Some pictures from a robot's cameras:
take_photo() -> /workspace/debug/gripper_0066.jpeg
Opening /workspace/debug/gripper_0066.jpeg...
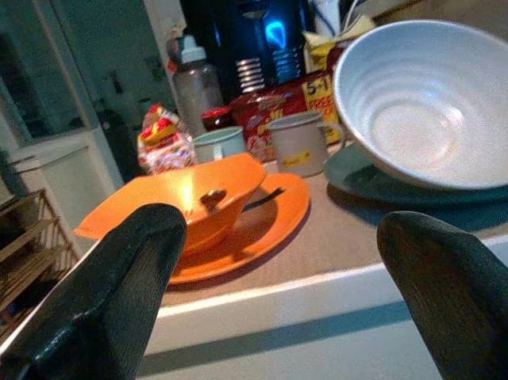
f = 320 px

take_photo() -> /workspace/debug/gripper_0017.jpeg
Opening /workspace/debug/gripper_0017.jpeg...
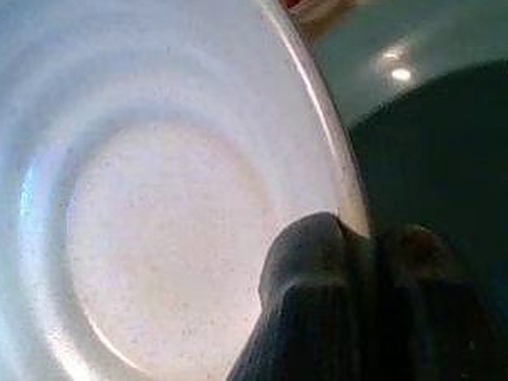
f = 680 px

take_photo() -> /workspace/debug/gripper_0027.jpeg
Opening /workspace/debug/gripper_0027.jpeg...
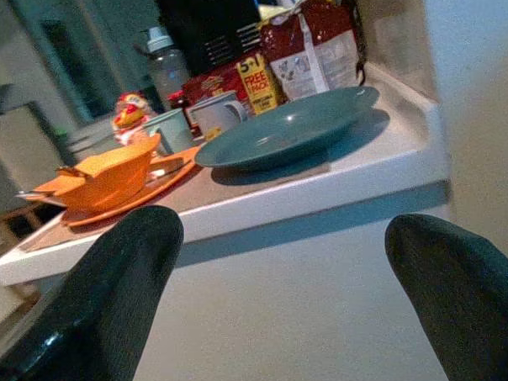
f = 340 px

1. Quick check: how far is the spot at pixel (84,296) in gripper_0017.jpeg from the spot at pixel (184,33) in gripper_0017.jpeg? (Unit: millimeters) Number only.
75
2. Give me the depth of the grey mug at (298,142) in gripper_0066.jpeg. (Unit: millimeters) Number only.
435
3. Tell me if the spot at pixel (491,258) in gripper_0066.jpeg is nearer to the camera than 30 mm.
No.
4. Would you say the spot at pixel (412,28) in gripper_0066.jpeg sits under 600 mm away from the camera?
Yes.
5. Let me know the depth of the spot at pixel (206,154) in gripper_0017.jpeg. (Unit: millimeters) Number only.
147
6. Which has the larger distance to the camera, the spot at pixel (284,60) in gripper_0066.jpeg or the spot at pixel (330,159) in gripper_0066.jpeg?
spot at pixel (284,60) in gripper_0066.jpeg
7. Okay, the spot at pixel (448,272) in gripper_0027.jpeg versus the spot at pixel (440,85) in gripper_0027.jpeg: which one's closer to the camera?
spot at pixel (448,272) in gripper_0027.jpeg
